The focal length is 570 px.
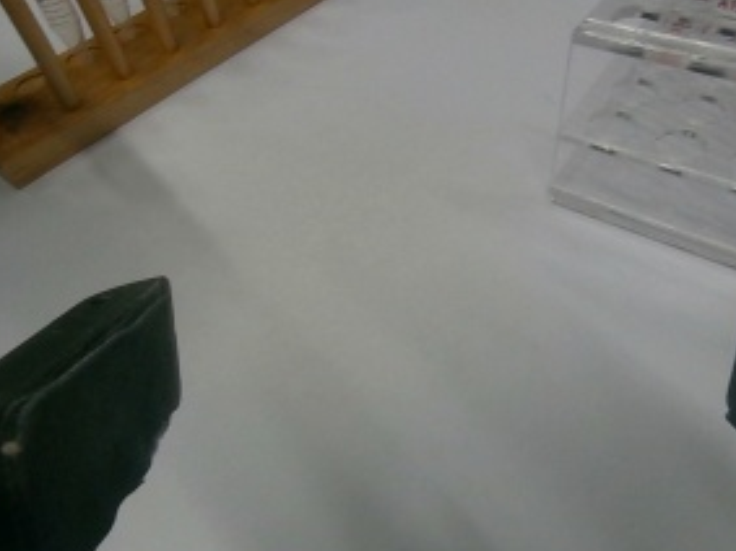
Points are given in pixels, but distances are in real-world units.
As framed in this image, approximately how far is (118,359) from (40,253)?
202mm

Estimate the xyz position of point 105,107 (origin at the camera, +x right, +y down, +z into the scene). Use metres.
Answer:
(-0.129, -0.083, 0.281)

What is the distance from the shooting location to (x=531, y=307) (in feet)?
0.63

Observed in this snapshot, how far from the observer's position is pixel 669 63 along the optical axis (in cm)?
15.8

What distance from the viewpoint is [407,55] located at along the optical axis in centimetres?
30.4

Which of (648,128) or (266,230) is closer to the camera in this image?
(648,128)

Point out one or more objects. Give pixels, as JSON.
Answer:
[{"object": "clear rack", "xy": [726, 100]}]

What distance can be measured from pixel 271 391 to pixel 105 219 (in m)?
0.12

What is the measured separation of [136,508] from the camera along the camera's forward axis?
166 millimetres

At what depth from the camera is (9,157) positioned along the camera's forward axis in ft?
0.85

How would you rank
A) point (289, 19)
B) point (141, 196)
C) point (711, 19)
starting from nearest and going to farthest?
point (711, 19) → point (141, 196) → point (289, 19)

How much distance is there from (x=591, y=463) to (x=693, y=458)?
2.8 centimetres

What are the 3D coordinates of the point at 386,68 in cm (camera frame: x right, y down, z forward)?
(1.0, -11.0, 29.9)

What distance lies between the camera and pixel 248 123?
281 mm

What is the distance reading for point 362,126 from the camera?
0.883 ft

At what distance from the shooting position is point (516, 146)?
24.6 cm

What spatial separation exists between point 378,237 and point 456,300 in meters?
0.04

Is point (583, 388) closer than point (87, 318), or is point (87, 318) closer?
point (87, 318)
